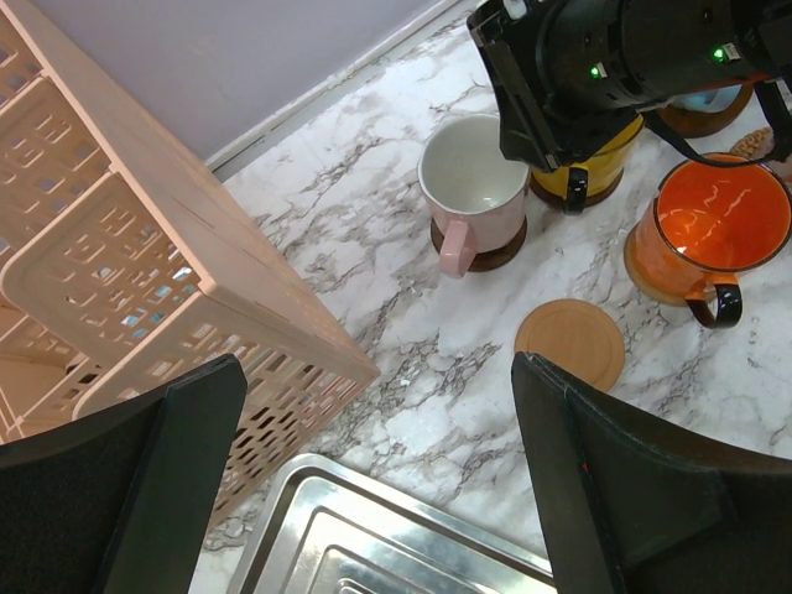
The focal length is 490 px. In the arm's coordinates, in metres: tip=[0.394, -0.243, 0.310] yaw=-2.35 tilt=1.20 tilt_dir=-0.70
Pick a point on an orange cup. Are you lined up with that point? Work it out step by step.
Orange cup: pixel (715, 223)
Going straight down, the gripper lands at: (459, 427)
Gap right in the picture ~ 0.224 m
Gap up in the picture ~ 0.158 m
Picture right, in the arm's axes = (cos(yaw), sin(yaw)) = (cos(-2.35), sin(-2.35)) = (-0.703, -0.711)
Picture up, in the arm's axes = (-sin(yaw), cos(yaw)) = (0.711, -0.703)
Move = gap right * picture right + gap up * picture up = 0.224 * (-0.703, -0.711) + 0.158 * (0.711, -0.703) = (-0.045, -0.270) m
New position = tip + move = (0.394, -0.243) + (-0.045, -0.270) = (0.349, -0.513) m
Distance to move = sqrt((-0.045)**2 + (-0.270)**2) = 0.274 m
Lined up (within 0.02 m)? 0.274 >= 0.02, so no
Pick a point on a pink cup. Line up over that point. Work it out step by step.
Pink cup: pixel (474, 188)
Going straight down, the gripper lands at: (459, 427)
Gap right in the picture ~ 0.028 m
Gap up in the picture ~ 0.174 m
Picture right, in the arm's axes = (cos(yaw), sin(yaw)) = (cos(-2.35), sin(-2.35)) = (-0.703, -0.711)
Picture up, in the arm's axes = (-sin(yaw), cos(yaw)) = (0.711, -0.703)
Move = gap right * picture right + gap up * picture up = 0.028 * (-0.703, -0.711) + 0.174 * (0.711, -0.703) = (0.104, -0.142) m
New position = tip + move = (0.394, -0.243) + (0.104, -0.142) = (0.498, -0.385) m
Distance to move = sqrt(0.104**2 + (-0.142)**2) = 0.176 m
Lined up before the move (within 0.02 m)? 0.176 >= 0.02, so no
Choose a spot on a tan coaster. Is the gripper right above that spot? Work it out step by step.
Tan coaster: pixel (567, 331)
Going straight down, the gripper lands at: (459, 427)
Gap right in the picture ~ 0.097 m
Gap up in the picture ~ 0.078 m
Picture right, in the arm's axes = (cos(yaw), sin(yaw)) = (cos(-2.35), sin(-2.35)) = (-0.703, -0.711)
Picture up, in the arm's axes = (-sin(yaw), cos(yaw)) = (0.711, -0.703)
Move = gap right * picture right + gap up * picture up = 0.097 * (-0.703, -0.711) + 0.078 * (0.711, -0.703) = (-0.013, -0.124) m
New position = tip + move = (0.394, -0.243) + (-0.013, -0.124) = (0.381, -0.367) m
Distance to move = sqrt((-0.013)**2 + (-0.124)**2) = 0.125 m
Lined up (within 0.02 m)? 0.125 >= 0.02, so no
